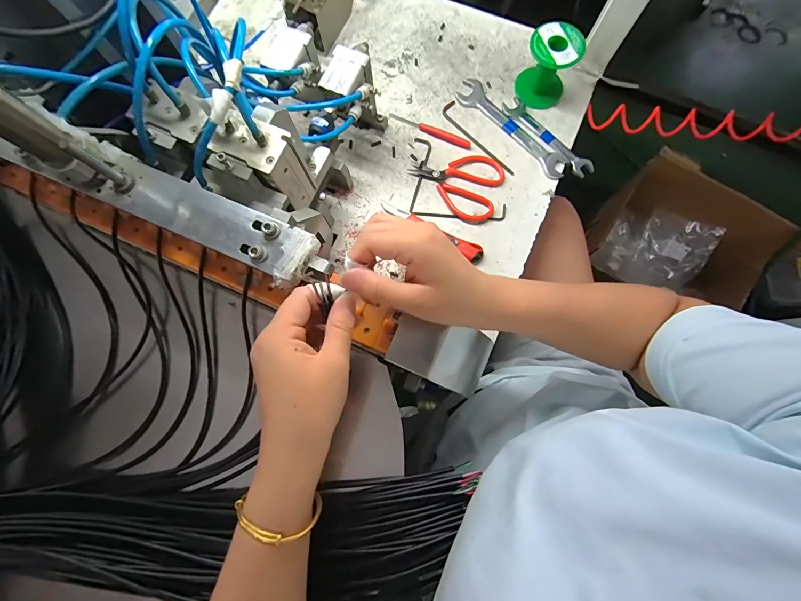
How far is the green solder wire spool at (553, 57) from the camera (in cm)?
47.1
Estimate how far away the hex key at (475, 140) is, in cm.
49.0
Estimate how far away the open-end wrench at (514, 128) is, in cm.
49.4
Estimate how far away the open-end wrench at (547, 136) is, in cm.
48.8
